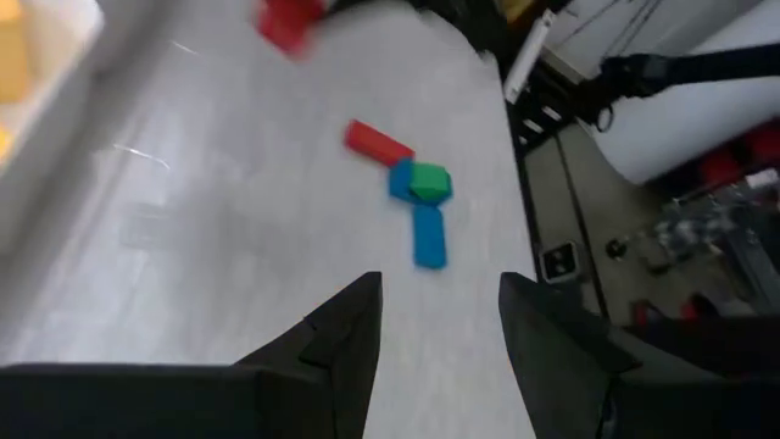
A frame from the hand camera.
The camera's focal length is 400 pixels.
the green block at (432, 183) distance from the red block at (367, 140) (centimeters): 7.6
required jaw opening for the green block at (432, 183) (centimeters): 3.9
